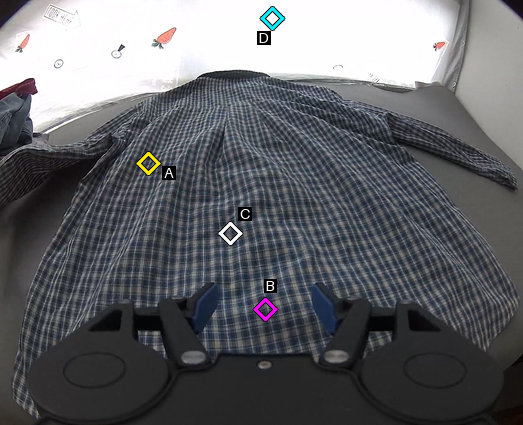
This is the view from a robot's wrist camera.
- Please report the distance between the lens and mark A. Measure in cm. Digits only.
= 31
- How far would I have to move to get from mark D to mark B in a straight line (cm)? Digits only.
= 58
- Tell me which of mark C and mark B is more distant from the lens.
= mark C
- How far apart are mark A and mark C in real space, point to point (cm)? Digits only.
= 18
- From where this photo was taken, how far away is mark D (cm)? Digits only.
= 40
